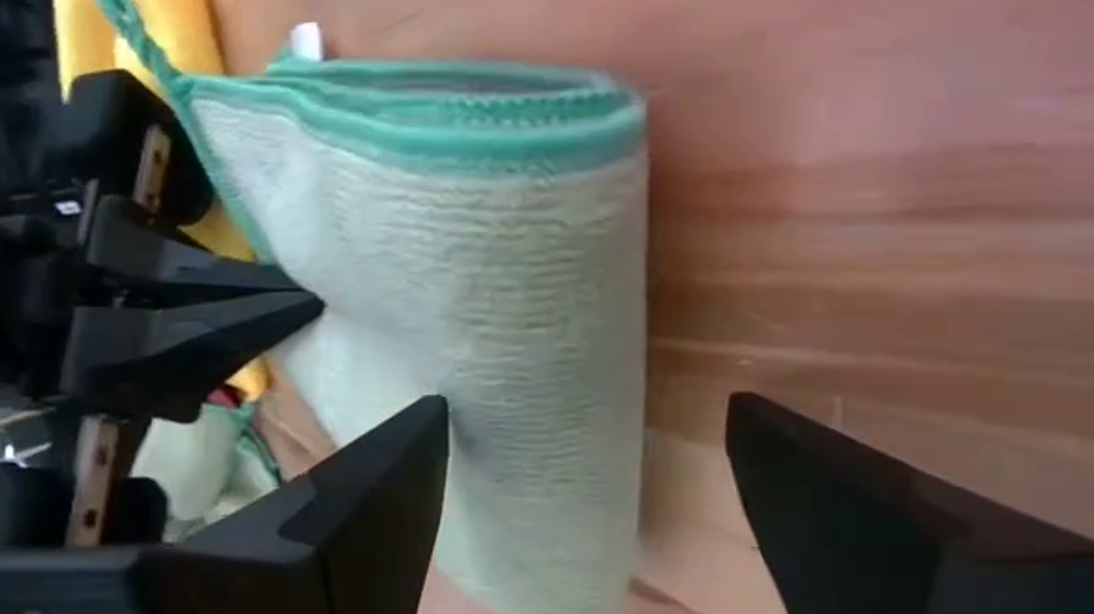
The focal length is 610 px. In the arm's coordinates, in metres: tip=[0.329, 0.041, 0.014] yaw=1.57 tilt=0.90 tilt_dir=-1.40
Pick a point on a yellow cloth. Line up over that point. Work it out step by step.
Yellow cloth: at (186, 34)
Where the gripper would land: (594, 419)
Error right in the image ≈ -0.239 m
Error up in the image ≈ 0.052 m
Image right, in the arm's axes = (cos(yaw), sin(yaw)) = (cos(1.57), sin(1.57)) = (0.001, 1.000)
Image up, in the arm's axes = (-sin(yaw), cos(yaw)) = (-1.000, 0.001)
Move = error right · image right + error up · image up = -0.239 · (0.001, 1.000) + 0.052 · (-1.000, 0.001) = (-0.052, -0.239) m
New position = tip + move = (0.329, 0.041) + (-0.052, -0.239) = (0.277, -0.198) m
Length of the move = √((-0.052)² + (-0.239)²) = 0.245 m
Already lined up (within 0.02 m)? 0.245 ≥ 0.02, so no
